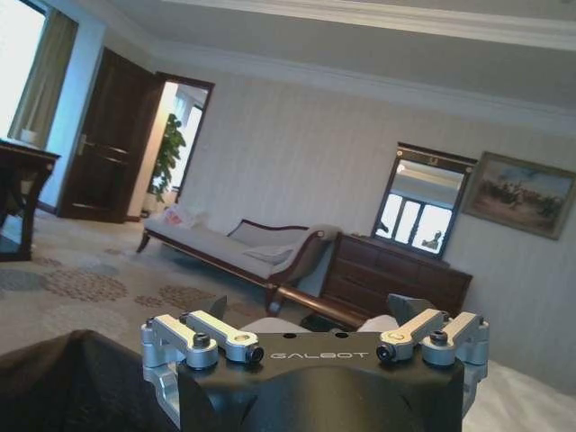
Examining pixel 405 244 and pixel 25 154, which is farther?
pixel 405 244

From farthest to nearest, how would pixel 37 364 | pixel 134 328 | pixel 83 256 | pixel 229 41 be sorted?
pixel 229 41, pixel 83 256, pixel 134 328, pixel 37 364

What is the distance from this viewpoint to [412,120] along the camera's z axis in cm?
363.2

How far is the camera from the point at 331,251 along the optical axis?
140.84 inches

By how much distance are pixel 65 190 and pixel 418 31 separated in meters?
3.943

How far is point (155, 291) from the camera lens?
2.873 metres

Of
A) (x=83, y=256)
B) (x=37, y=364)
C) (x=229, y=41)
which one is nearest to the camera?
(x=37, y=364)

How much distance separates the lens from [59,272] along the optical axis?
8.614 ft

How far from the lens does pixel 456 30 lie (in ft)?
8.524

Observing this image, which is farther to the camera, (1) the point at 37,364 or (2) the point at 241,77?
(2) the point at 241,77

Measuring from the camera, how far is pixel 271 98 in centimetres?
415.1

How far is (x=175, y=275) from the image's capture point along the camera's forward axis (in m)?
3.413

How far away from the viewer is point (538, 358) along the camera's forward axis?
310.8 centimetres

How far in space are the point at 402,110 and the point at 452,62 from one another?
0.721m

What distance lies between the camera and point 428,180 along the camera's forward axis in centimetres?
353.1

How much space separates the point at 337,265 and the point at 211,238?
1.331m

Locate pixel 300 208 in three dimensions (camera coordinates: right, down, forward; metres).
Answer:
(0.128, -0.139, 3.934)

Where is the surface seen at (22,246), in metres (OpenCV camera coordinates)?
(-1.952, 0.185, 2.599)

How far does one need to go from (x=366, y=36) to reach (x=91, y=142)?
127.80 inches

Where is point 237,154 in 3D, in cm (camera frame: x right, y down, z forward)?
(-61.1, -79.3, 424.2)

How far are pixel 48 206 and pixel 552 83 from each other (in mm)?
5146

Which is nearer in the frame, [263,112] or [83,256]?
[83,256]

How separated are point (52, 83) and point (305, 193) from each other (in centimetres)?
328.4
